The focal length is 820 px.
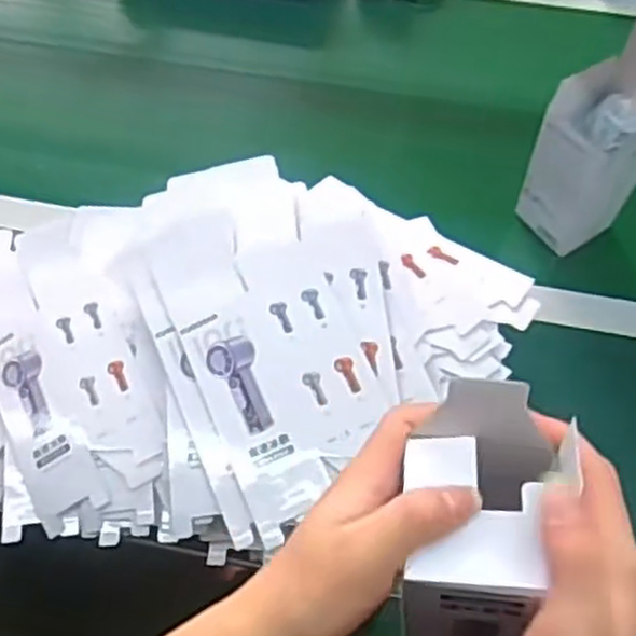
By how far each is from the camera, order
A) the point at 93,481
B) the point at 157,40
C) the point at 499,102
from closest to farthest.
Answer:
1. the point at 93,481
2. the point at 499,102
3. the point at 157,40

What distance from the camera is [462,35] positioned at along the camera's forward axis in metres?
0.969

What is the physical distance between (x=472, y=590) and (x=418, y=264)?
0.440 m

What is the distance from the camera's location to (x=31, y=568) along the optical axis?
1.311 meters

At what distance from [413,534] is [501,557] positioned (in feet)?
0.127

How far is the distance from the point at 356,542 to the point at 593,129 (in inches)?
21.39

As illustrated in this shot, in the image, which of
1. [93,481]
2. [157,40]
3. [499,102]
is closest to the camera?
[93,481]

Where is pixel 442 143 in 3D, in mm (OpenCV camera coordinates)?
(147, -206, 990)

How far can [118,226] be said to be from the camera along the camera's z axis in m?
0.801

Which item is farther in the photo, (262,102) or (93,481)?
(262,102)

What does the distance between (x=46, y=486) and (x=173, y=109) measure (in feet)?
1.787

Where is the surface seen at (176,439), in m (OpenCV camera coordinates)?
(-0.119, 0.102, 0.681)

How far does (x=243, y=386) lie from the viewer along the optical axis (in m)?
0.679

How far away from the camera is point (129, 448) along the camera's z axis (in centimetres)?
71.1

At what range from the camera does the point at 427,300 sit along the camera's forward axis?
739mm

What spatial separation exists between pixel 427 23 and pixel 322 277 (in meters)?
0.434

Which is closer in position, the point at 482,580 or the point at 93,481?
the point at 482,580

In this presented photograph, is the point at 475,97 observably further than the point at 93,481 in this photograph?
Yes

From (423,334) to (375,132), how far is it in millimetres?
390

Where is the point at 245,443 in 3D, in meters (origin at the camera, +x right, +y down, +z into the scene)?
(-0.059, 0.102, 0.660)

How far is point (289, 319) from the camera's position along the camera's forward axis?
69.8 centimetres

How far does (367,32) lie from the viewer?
1.015 m

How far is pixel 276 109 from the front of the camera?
41.10 inches
